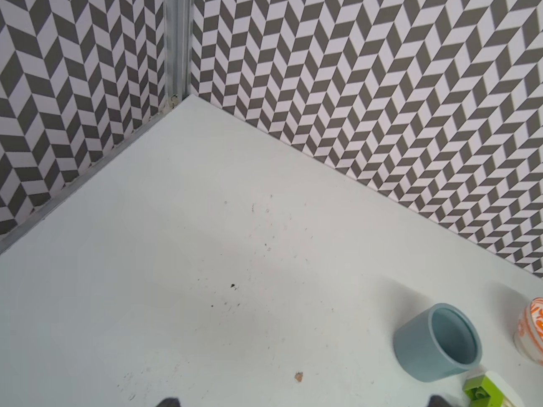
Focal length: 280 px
Relative to the hand, does the grey-blue cup at (421, 348) fall on the left or right?
A) right
B) left
A) right

how far in front of the tool tip is the grey-blue cup at (421, 348), along the approach
A) 18.7 cm
B) 8.9 cm
A) 18.7 cm

